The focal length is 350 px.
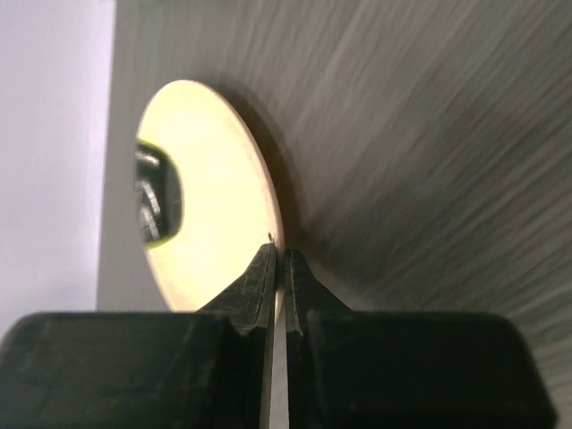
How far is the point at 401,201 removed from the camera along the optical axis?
0.11 m

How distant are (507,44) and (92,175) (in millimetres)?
449

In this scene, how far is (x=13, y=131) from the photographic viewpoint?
0.33 metres

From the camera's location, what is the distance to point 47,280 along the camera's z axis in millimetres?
556

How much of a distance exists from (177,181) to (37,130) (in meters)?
0.22

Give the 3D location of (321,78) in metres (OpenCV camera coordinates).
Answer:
(0.013, -0.050, 0.128)

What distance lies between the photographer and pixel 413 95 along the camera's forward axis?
10.3 centimetres

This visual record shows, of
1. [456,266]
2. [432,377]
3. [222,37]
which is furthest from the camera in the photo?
[222,37]

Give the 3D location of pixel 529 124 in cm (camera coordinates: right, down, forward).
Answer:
(5.8, -2.2, 8.3)

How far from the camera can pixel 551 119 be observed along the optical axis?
0.261 ft

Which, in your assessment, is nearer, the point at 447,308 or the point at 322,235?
the point at 447,308

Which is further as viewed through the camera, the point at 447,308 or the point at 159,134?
the point at 159,134

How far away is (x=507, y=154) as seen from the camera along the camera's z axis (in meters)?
0.09

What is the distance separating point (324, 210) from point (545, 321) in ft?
0.26

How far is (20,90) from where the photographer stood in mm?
305

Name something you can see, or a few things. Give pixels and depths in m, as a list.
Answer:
- cream plate (214, 178): 0.193 m

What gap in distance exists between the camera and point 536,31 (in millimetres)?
78

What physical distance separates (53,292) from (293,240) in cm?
59.8
